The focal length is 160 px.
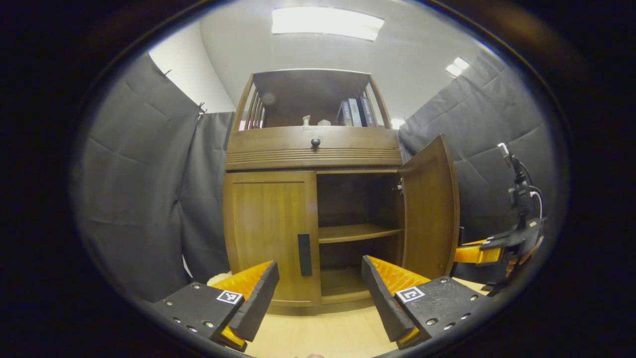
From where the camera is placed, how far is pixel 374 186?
65.5 centimetres

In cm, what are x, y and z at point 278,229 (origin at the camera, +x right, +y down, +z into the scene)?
(-10.3, 14.4, 39.7)

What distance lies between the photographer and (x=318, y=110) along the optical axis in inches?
34.53

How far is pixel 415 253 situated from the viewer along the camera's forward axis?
0.333 meters

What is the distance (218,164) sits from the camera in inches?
36.71

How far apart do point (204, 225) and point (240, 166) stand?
0.708 meters

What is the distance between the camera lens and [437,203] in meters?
0.278

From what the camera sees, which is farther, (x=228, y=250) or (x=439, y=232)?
(x=228, y=250)

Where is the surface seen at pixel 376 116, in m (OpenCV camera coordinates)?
(0.273, -0.344, 0.643)

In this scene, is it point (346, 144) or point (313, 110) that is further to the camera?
point (313, 110)

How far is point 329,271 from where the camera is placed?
64.7cm

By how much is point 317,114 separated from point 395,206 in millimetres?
726

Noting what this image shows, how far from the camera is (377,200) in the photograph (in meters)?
0.625

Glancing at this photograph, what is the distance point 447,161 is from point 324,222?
60.2 centimetres

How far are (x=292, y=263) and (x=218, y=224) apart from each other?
2.302 feet

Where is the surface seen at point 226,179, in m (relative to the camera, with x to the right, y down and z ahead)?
(-0.258, -0.006, 0.399)

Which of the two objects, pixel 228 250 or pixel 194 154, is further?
pixel 194 154

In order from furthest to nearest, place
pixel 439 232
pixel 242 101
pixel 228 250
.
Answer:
1. pixel 242 101
2. pixel 228 250
3. pixel 439 232

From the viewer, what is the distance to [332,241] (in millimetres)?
418

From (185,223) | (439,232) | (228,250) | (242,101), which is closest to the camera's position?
(439,232)

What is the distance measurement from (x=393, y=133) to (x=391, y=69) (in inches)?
76.04

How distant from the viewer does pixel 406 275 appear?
0.090 meters

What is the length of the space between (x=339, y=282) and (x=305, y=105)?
1.040 m
